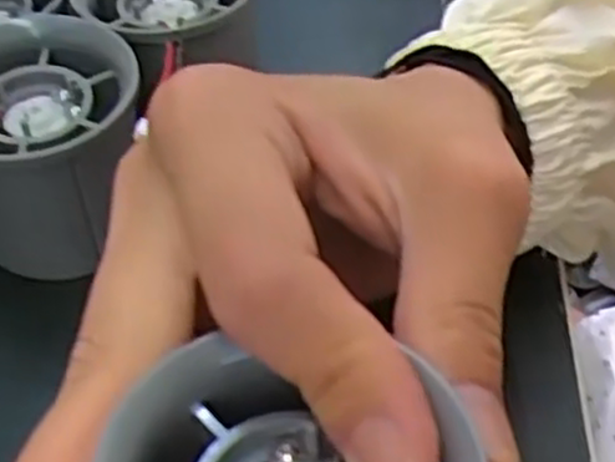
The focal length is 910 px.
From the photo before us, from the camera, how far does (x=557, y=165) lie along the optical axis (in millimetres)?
213

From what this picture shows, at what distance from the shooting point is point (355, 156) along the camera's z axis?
0.543 ft

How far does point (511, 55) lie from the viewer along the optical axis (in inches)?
8.42

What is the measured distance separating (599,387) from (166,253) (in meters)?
0.32

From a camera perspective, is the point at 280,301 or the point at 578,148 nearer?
the point at 280,301

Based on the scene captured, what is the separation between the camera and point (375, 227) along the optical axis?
16.8cm

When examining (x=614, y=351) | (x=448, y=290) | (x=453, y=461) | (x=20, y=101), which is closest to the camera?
(x=453, y=461)

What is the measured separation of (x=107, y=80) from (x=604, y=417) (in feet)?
0.95

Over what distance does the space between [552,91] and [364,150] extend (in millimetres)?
68

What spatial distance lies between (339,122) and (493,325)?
0.149ft

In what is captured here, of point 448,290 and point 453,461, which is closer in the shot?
point 453,461

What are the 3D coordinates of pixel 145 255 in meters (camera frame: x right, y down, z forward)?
(-0.028, 0.004, 0.159)

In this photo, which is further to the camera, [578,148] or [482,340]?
[578,148]

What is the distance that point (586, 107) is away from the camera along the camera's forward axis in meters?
0.22

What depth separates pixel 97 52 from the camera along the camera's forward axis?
0.26m

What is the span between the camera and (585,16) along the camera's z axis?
232 millimetres

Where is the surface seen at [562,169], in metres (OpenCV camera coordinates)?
(0.060, -0.014, 0.214)

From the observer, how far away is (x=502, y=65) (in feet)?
0.69

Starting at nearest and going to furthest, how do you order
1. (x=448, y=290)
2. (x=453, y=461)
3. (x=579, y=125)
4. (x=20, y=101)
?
(x=453, y=461) < (x=448, y=290) < (x=579, y=125) < (x=20, y=101)

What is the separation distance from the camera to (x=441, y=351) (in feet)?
0.49

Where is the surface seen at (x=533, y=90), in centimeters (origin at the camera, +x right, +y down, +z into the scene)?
(5.2, -3.2, 20.9)
